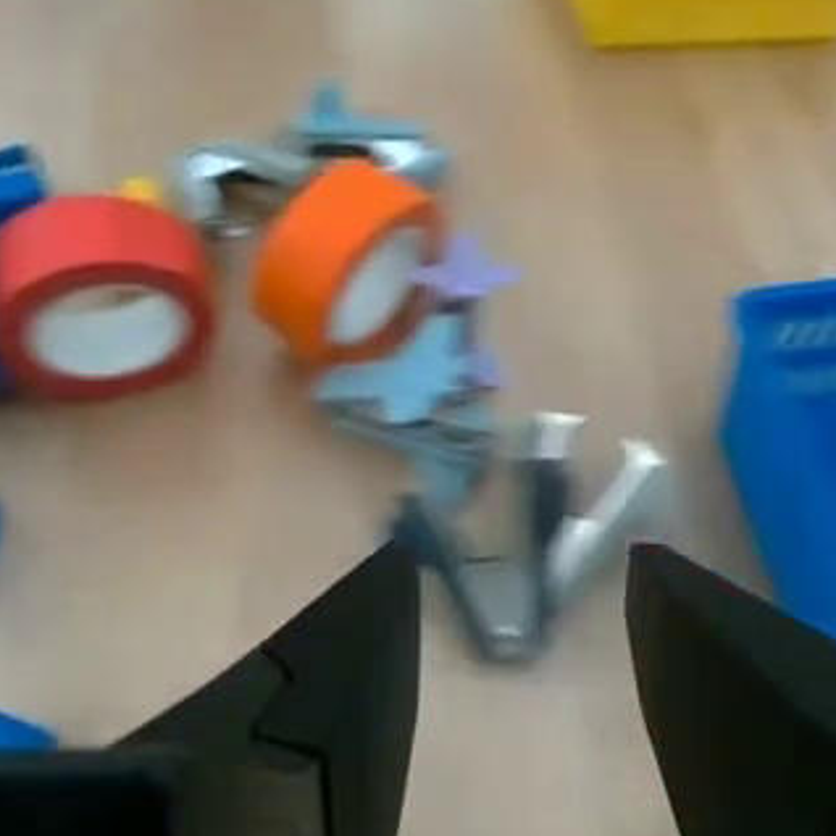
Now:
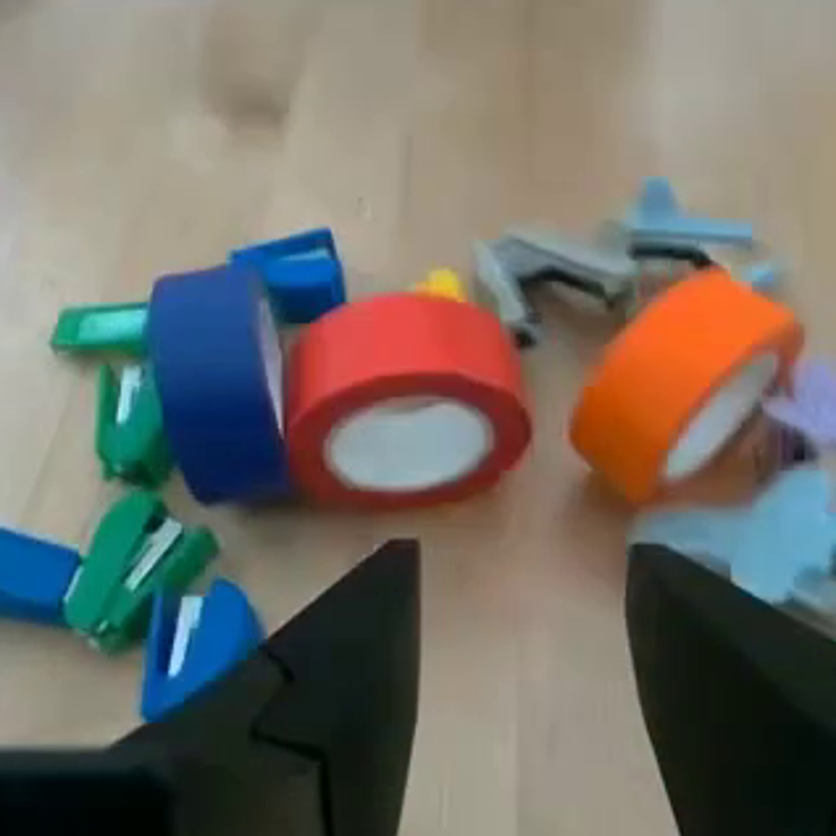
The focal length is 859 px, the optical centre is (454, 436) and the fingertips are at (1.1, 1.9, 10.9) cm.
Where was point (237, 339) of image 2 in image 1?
out of view
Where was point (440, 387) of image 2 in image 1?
[124, 276]
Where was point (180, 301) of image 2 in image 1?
out of view
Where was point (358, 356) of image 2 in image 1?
[41, 253]
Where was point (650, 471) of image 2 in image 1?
[318, 336]
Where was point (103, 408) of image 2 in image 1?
out of view
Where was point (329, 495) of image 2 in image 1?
[44, 386]
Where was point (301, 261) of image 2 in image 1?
out of view
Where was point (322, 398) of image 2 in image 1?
[11, 295]
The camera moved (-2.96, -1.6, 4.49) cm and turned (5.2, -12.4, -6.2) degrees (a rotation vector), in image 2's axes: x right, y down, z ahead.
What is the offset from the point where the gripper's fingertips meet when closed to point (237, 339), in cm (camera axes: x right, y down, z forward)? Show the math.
In image 1: out of view, so can't triangulate
Depth by eye ~ 20.1 cm
Right of the camera = (x - centre x) * depth / focal length = (237 - 454) * 20.1 / 859 = -5.1 cm
Down from the camera = (y - centre y) * depth / focal length = (339 - 436) * 20.1 / 859 = -2.3 cm
From the fingertips = (right, down, depth) - fingertips = (-5.1, -2.3, 20.1) - (1.1, 1.9, 10.9) = (-6.2, -4.2, 9.2) cm
Would closing now pinch that exact spot? no
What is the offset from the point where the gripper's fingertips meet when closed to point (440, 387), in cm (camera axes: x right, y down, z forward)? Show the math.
In image 1: (124, 276)
Lens distortion: small
Without the rotation = (124, 276) rotated by (-5.2, 12.4, 6.2) degrees = (340, 339)
Shift in x = 340 - 440 = -100 px
Pixels from centre = 340 - 454 = -114 px
Depth = (focal length * move right - pixels from centre * move ahead) / shift = (859 * (-2.96) - (-114) * 4.49) / (-100) = (-2542.64 - (-511.86)) / (-100) = -2030.78 / (-100) = 20.3 cm
Right of the camera = (x - centre x) * depth / focal length = (440 - 454) * 20.3 / 859 = -0.3 cm
Down from the camera = (y - centre y) * depth / focal length = (387 - 436) * 20.3 / 859 = -1.2 cm
From the fingertips = (right, down, depth) - fingertips = (-0.3, -1.2, 20.3) - (1.1, 1.9, 10.9) = (-1.4, -3.1, 9.4) cm
Would closing now pinch that exact spot? no
